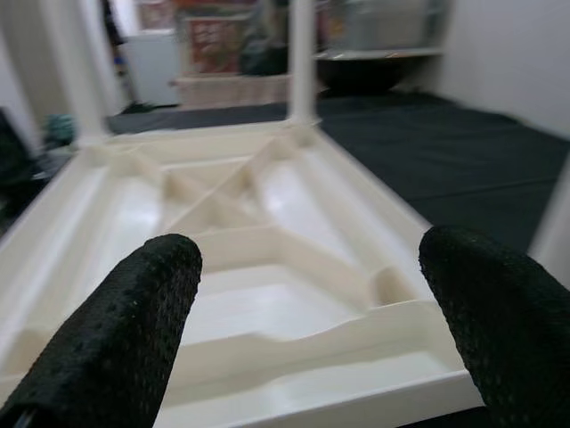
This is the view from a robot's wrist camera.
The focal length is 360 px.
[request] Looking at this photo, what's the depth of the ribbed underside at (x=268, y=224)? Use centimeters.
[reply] 30.8
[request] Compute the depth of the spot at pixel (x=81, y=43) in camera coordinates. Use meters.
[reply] 0.469
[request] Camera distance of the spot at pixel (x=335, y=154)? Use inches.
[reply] 18.9
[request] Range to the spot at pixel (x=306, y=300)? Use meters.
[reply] 0.268
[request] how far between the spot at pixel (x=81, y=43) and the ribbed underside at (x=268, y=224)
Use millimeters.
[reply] 375
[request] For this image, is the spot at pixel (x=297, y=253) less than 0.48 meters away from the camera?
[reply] Yes.
